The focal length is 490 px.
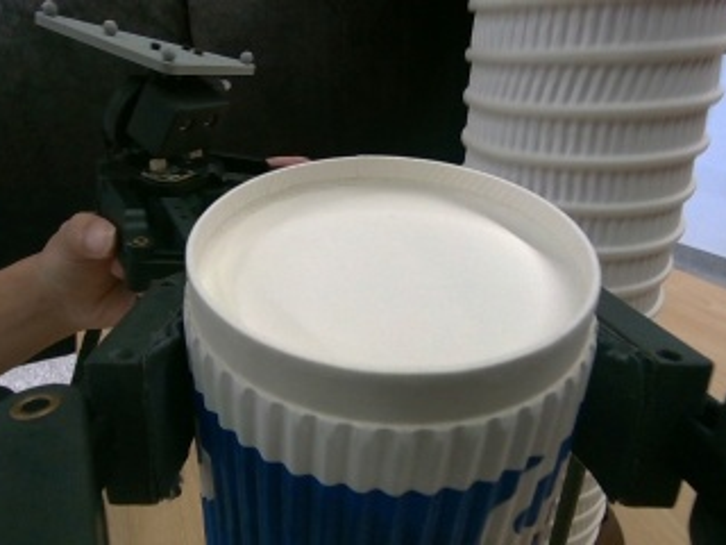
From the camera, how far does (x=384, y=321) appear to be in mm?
65

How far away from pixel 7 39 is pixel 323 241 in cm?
117.1

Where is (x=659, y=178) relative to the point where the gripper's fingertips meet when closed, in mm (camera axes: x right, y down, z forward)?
(89, -35, 43)

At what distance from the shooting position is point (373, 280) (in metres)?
0.072

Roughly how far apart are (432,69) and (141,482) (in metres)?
1.495

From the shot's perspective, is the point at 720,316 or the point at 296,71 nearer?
the point at 720,316

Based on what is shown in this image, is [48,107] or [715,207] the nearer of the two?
[48,107]

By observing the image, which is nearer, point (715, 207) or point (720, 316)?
point (720, 316)

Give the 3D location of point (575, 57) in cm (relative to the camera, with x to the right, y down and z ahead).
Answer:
(6.1, -6.2, 14.7)

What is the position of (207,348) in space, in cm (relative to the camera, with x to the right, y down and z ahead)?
(-2.0, 1.0, 6.2)

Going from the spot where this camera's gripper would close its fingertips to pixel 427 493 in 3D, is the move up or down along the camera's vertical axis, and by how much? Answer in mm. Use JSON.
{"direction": "down", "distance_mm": 19}

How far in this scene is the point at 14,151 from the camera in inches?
38.82

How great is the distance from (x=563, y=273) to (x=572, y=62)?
101 mm

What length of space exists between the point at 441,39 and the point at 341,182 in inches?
57.51

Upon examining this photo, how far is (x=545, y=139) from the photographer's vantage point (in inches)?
6.21

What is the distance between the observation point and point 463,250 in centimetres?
7.9

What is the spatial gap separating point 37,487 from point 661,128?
0.171 m

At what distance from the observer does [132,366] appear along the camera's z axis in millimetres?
64

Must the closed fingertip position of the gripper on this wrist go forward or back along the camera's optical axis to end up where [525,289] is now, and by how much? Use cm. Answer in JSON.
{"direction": "back", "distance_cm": 4.1}

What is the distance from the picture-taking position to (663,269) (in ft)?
0.579

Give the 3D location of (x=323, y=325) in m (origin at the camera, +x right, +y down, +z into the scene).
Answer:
(-0.005, 0.007, 0.064)

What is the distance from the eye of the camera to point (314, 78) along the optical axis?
49.78 inches

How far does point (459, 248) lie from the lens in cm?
8.0

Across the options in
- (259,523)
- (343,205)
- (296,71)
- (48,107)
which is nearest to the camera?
(259,523)

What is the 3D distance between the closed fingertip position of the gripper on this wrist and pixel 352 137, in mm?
1324

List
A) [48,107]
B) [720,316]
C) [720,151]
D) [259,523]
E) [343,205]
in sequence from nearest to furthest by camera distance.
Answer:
[259,523] < [343,205] < [720,316] < [48,107] < [720,151]

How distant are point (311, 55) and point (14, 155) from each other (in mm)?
723
